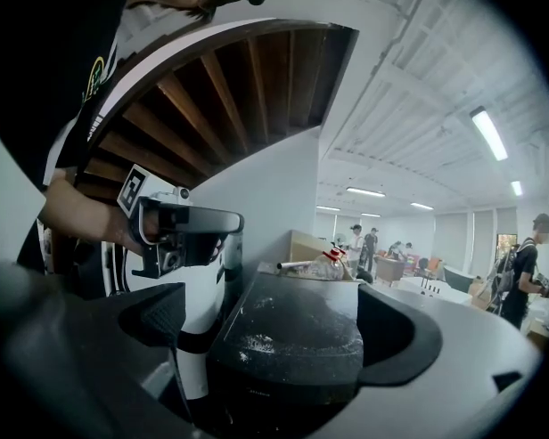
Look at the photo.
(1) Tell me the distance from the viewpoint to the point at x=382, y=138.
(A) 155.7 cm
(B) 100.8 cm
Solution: A
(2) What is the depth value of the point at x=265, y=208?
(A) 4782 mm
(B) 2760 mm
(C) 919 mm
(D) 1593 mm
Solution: D
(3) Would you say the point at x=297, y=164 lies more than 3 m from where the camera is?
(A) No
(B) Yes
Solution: A
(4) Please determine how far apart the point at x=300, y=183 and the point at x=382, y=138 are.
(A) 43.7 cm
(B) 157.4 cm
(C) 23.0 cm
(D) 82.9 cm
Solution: B
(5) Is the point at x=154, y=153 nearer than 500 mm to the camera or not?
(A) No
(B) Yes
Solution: A
